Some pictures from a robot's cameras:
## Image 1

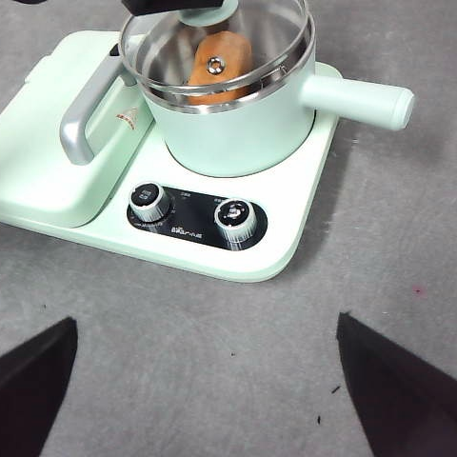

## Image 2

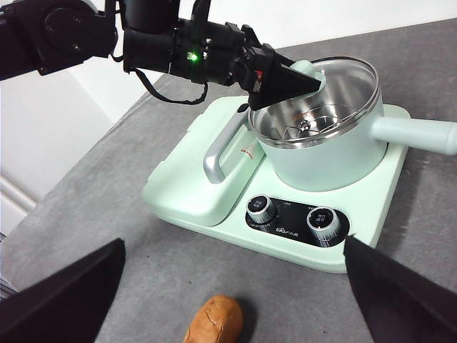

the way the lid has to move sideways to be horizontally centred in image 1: right.
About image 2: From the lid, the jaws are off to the left as seen in the photo.
